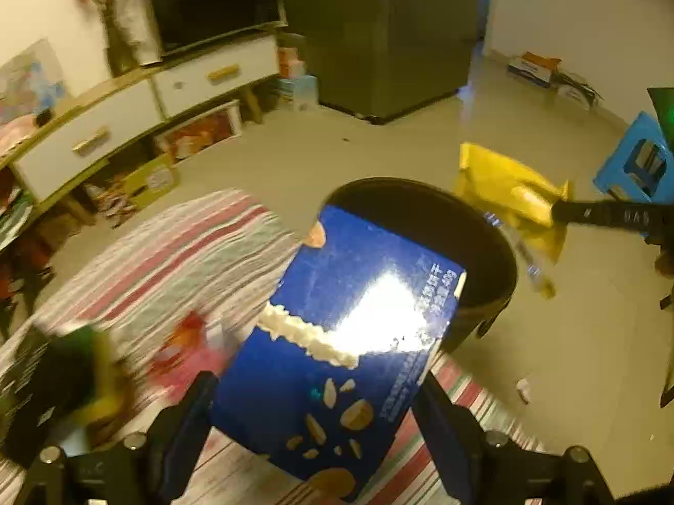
Thinking about the dark round bin seen at (414,210), would the blue snack box seen at (323,382) need to go farther away from the camera or closer to the camera to end up in the same spot?
A) closer
B) farther
Answer: B) farther
Is the blue snack box seen at (323,382) too wide for a parallel gripper with a 4 centimeters stroke?
A) Yes
B) No
Answer: A) Yes
in the photo, does the dark round bin seen at (414,210) have to go down or up to get to the blue snack box seen at (323,382)?
A) down
B) up
Answer: A) down
